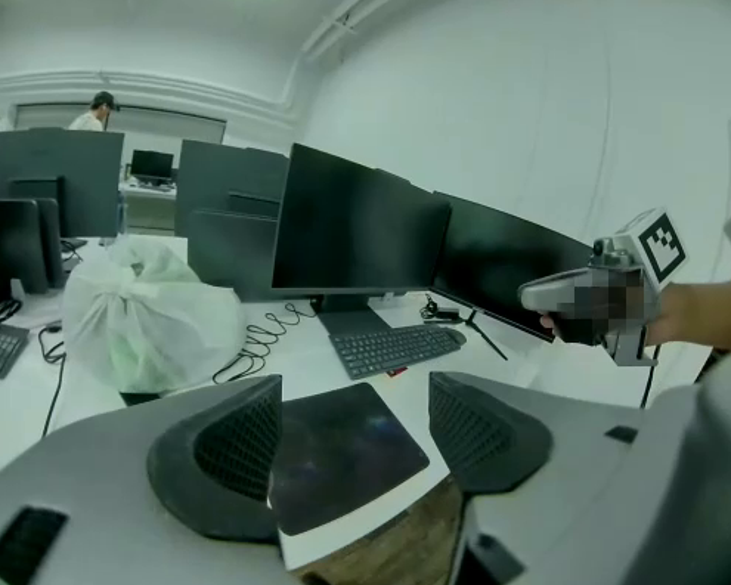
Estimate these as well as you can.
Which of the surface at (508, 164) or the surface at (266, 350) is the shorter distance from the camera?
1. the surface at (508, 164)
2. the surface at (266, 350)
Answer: 2
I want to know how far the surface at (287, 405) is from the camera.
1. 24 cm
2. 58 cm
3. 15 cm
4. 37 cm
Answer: 4
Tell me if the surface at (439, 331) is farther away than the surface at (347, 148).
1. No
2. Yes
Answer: 1
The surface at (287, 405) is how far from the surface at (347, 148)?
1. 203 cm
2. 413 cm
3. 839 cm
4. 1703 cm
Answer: 1
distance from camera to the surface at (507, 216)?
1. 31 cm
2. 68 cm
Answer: 2
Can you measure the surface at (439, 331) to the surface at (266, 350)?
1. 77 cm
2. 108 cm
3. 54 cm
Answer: 3
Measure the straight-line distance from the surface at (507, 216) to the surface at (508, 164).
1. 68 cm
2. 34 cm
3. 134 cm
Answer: 2
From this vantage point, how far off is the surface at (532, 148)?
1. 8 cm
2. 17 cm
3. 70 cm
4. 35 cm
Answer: 3
